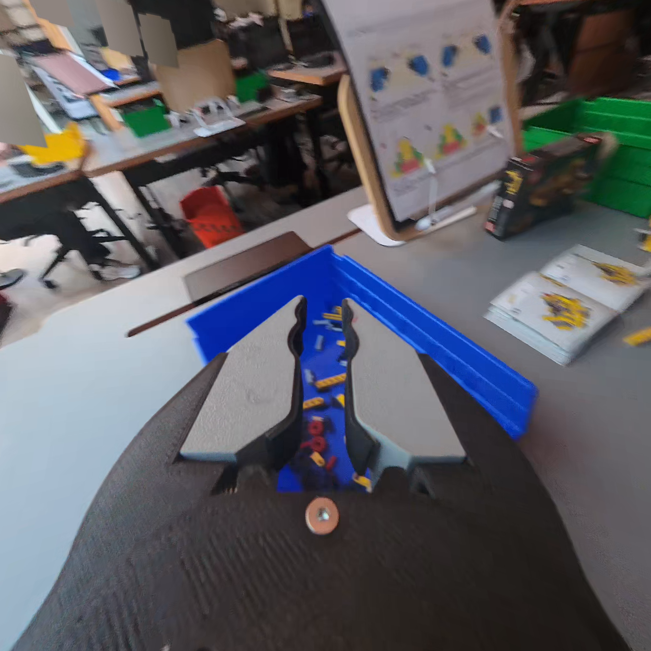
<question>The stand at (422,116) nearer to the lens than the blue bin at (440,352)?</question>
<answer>No</answer>
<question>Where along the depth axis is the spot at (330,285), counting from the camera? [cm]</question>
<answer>41.1 cm</answer>
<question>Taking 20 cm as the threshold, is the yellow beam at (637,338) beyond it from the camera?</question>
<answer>Yes</answer>
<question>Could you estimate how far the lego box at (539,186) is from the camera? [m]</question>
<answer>0.425 m</answer>
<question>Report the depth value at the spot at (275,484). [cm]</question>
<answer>25.4 cm</answer>
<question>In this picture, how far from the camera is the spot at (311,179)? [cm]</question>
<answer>232.7 cm</answer>
